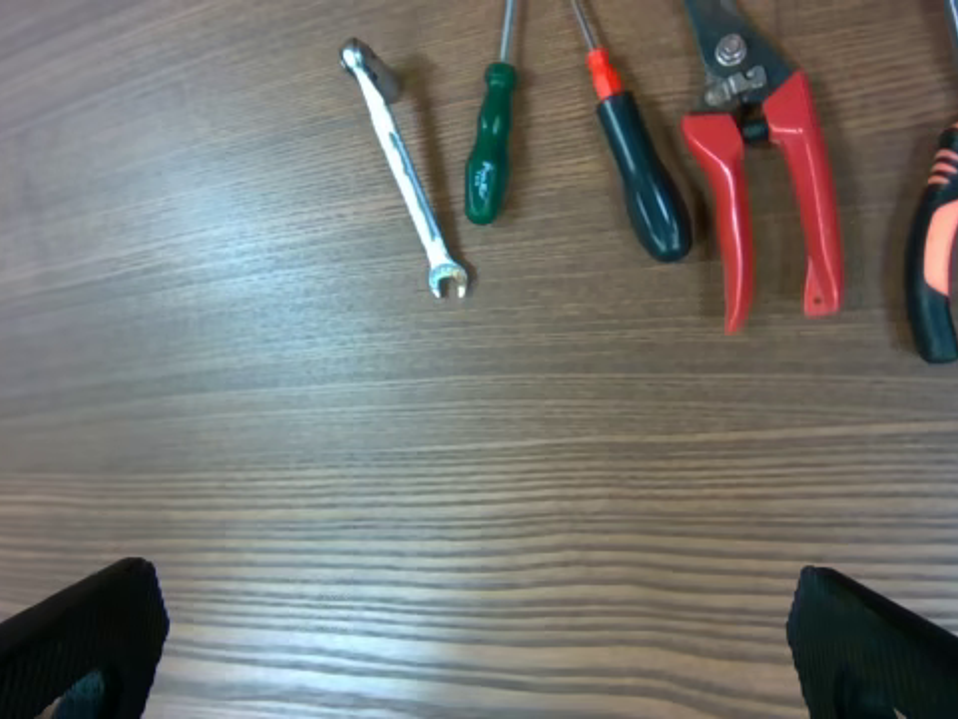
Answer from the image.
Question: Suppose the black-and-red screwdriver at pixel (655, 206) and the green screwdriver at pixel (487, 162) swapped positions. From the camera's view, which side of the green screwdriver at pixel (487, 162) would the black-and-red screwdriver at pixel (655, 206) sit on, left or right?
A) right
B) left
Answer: B)

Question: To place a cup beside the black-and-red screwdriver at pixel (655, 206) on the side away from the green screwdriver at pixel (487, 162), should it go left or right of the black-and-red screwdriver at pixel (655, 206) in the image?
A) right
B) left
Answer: A)

